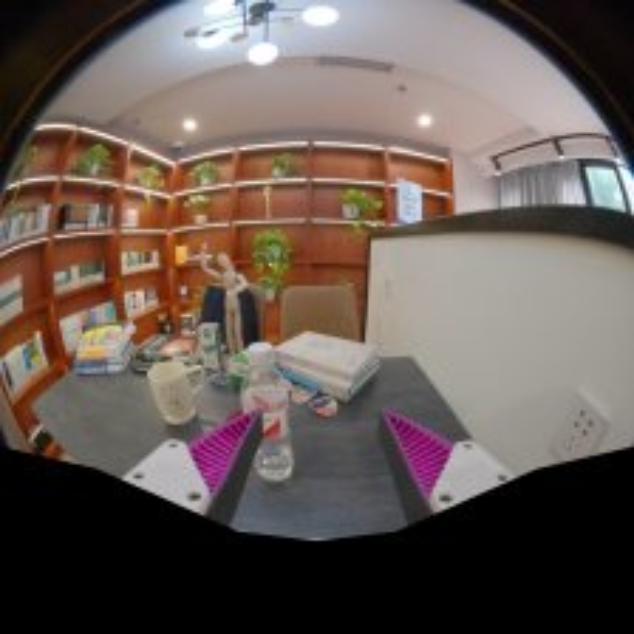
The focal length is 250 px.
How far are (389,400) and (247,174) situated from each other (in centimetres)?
271.6

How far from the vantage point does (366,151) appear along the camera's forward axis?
2.25 m

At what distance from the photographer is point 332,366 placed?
559 mm

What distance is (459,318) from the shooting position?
19.48 inches

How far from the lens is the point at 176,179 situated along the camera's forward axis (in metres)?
2.19

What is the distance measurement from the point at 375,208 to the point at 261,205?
1.20 m

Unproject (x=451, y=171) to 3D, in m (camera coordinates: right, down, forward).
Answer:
(1.497, -1.623, 2.110)

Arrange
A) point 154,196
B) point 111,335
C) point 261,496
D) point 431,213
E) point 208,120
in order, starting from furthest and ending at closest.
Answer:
point 431,213 > point 154,196 > point 208,120 > point 111,335 > point 261,496

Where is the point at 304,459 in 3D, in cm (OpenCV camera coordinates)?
(-2.3, 24.6, 37.3)

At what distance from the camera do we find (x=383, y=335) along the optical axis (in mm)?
1188

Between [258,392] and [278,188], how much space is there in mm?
2608

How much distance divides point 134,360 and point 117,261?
1.60 m

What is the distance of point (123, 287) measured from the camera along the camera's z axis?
5.496ft

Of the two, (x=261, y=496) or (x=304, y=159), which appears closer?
(x=261, y=496)

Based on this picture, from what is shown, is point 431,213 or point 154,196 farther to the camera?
point 431,213

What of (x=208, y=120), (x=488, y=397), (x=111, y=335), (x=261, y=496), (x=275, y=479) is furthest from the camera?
(x=208, y=120)

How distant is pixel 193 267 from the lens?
262.3cm

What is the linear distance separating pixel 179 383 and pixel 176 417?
8.2 cm

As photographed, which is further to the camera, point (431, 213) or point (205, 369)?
point (431, 213)

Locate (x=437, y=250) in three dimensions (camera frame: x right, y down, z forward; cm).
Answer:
(32.4, -17.8, 60.0)

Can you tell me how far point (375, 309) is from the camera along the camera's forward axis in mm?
1365

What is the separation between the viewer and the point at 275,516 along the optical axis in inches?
9.99

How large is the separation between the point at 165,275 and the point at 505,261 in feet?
10.23
